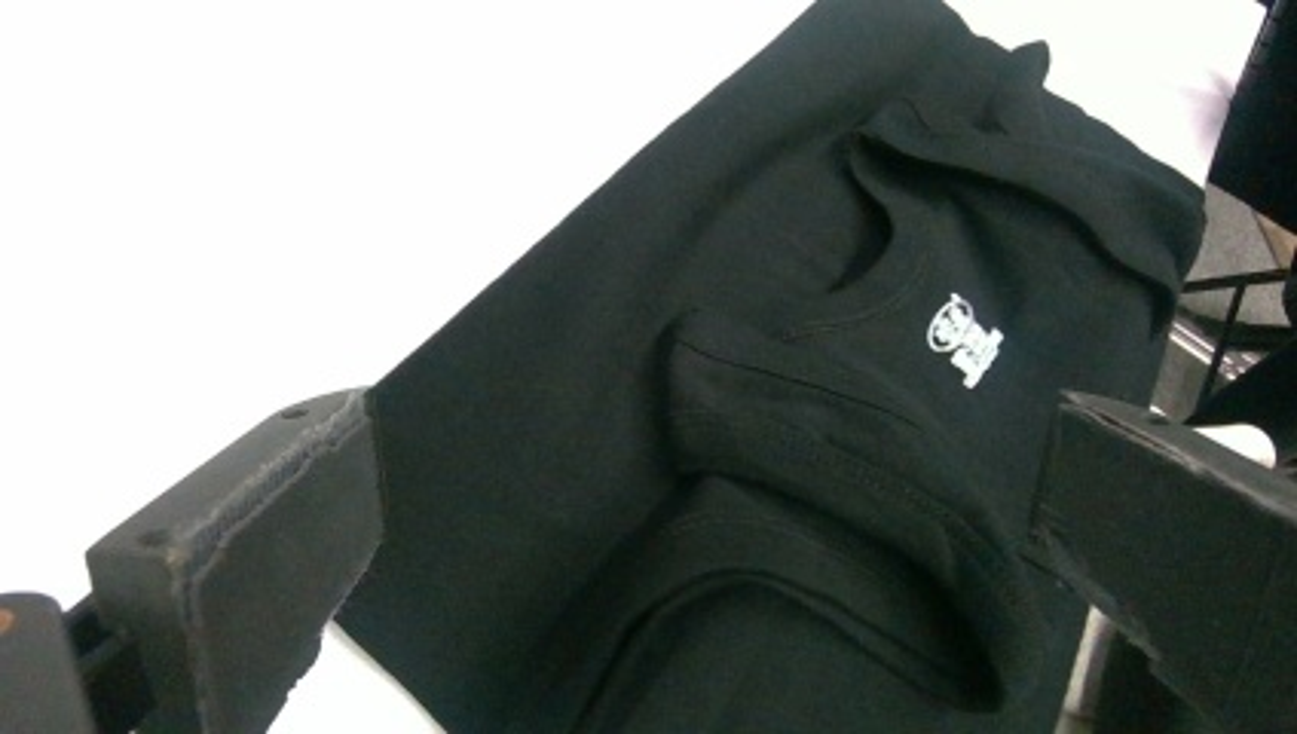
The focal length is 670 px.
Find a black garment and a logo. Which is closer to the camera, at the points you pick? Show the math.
Black garment: pixel (708, 481), depth ≈ 17.9 cm
Logo: pixel (962, 341), depth ≈ 21.9 cm
Comparison: 17.9 < 21.9
Answer: black garment
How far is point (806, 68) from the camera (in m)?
0.28
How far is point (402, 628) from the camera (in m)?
0.16
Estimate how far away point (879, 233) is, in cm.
24.9
